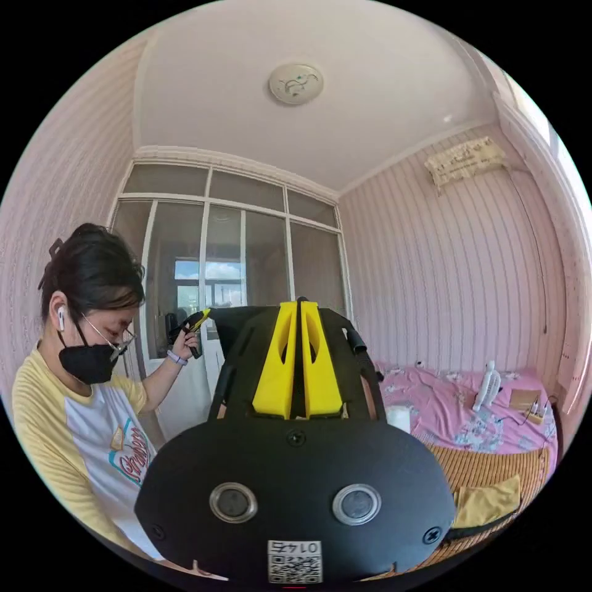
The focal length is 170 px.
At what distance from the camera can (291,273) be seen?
1.72m

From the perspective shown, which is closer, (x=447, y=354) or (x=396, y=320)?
(x=447, y=354)

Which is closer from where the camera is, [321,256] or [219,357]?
[219,357]

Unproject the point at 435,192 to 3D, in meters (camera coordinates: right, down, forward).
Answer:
(1.280, -1.004, 1.085)

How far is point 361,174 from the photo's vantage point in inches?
64.51

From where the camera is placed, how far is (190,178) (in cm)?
121.6

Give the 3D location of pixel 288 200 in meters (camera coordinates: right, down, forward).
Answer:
(-0.089, -1.130, 1.728)

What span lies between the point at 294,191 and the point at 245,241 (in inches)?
34.81

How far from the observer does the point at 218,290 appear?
4.545ft

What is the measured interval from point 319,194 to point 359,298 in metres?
1.39

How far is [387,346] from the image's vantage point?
175.9 cm

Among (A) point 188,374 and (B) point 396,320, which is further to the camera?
(B) point 396,320

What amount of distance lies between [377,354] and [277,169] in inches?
94.96

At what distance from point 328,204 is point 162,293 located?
82.43 inches

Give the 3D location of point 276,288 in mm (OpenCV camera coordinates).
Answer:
(-197, -127, 1662)

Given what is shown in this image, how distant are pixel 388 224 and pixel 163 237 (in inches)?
85.11

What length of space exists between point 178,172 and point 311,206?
1.51 m

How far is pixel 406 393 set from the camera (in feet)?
3.23

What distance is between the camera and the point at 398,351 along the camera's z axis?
1.65 m

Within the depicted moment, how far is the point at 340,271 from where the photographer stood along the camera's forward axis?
2100mm

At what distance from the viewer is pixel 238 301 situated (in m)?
1.48
